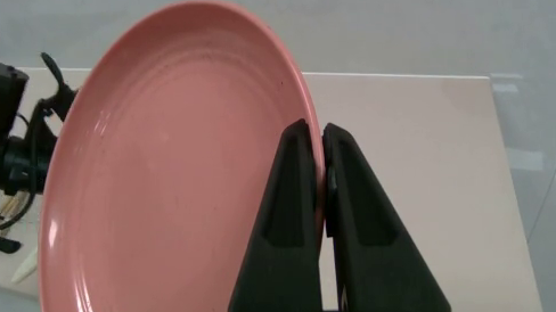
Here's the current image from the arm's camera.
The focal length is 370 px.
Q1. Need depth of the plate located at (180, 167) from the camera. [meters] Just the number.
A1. 0.168

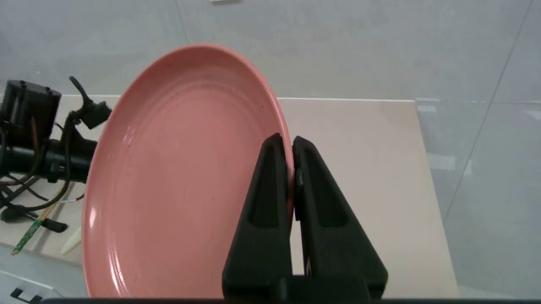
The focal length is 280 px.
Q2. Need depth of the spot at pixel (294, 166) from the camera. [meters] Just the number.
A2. 0.107

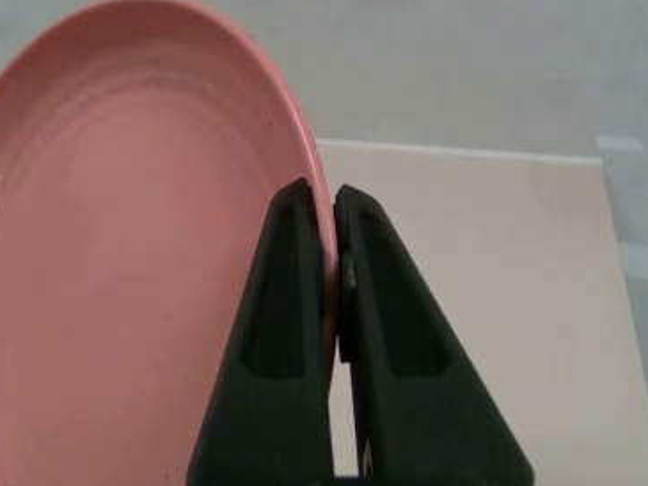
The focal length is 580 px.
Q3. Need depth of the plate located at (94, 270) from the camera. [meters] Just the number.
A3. 0.165

